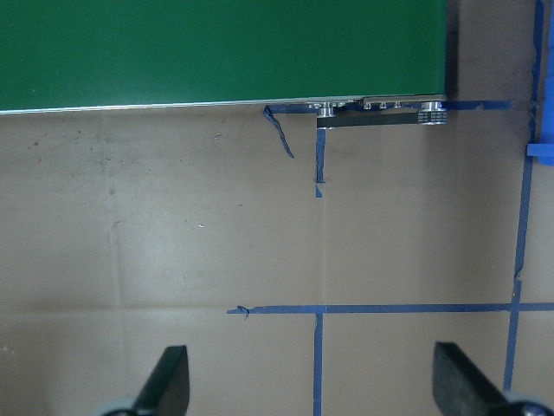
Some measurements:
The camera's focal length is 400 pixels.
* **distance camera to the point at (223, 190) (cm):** 47.2
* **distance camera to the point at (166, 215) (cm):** 47.8
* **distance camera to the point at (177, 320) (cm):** 50.0
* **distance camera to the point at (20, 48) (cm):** 38.4
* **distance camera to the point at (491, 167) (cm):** 46.2
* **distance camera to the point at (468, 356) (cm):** 50.1
